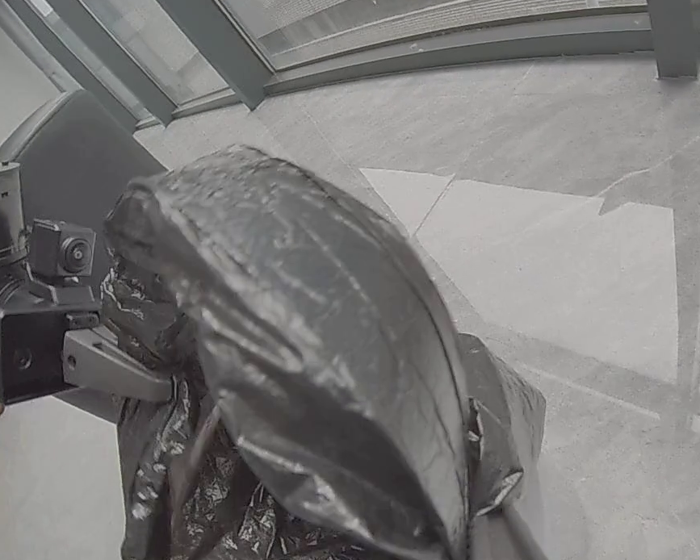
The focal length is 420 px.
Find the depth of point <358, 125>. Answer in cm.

about 96.1 cm

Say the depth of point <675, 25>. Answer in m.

about 0.403 m

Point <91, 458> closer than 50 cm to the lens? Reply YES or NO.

NO

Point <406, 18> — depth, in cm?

about 93.3 cm

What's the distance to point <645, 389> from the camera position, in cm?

about 30.9 cm

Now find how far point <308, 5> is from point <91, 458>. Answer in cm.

about 130.1 cm

